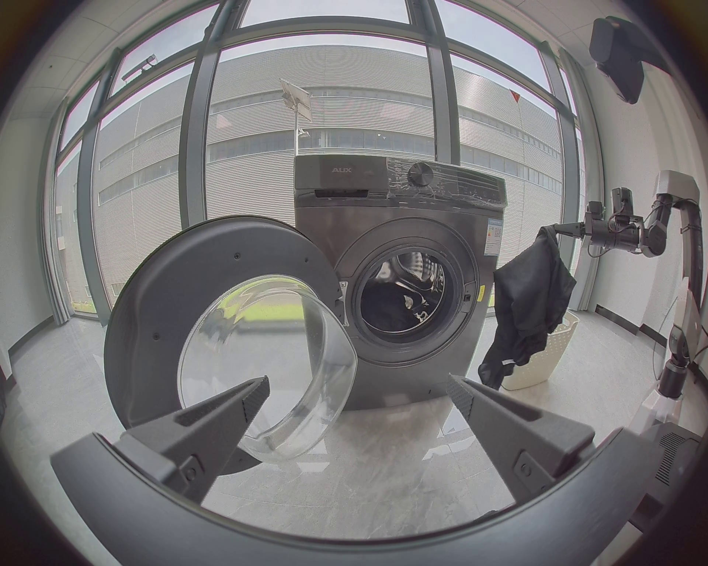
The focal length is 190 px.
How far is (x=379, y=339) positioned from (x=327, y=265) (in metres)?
0.29

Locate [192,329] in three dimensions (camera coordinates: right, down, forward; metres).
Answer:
(-0.180, 0.052, 0.170)

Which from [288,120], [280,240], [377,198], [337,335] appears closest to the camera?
[280,240]

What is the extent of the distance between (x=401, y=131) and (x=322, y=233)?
958 millimetres

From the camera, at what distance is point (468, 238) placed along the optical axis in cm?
46.7

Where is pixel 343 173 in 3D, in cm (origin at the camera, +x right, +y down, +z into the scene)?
(-2.4, -24.1, 38.7)

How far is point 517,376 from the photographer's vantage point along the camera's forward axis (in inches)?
24.47

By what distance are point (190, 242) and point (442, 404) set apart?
900 mm

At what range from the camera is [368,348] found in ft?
1.81

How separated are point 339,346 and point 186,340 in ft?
0.79

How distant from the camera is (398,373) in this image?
59.2 centimetres

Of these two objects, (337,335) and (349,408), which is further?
(349,408)

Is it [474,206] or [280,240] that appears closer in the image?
[280,240]

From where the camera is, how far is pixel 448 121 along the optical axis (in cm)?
79.2

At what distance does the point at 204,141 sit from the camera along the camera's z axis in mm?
785

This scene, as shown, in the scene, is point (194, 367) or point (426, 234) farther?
point (426, 234)

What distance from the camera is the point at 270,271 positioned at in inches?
10.15

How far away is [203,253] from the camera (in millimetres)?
173

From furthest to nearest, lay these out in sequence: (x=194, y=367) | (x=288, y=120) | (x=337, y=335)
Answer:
1. (x=288, y=120)
2. (x=337, y=335)
3. (x=194, y=367)

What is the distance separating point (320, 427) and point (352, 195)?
1.537ft

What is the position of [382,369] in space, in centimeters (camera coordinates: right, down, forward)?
(9.2, 28.1, 58.0)

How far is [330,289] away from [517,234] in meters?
1.54

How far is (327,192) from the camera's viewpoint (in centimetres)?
39.9
